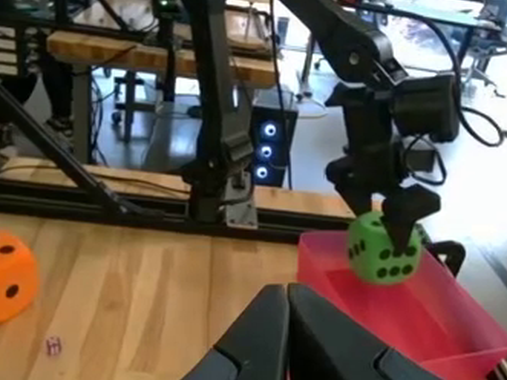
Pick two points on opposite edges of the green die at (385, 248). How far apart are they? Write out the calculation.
Real span ≈ 9.7 cm
Edges: (348, 248), (421, 248)
Apparent span = 421 - 348 = 73 px
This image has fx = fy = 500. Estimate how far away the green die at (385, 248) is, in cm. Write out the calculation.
Depth = focal length · real span / apparent span = 500 · 9.7 / 73 = 66.4 cm
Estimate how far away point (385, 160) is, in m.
0.612
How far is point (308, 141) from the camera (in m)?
3.411
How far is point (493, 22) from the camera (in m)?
4.551
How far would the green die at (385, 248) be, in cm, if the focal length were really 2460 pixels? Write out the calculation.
Depth = focal length · real span / apparent span = 2460 · 9.7 / 73 = 326.9 cm
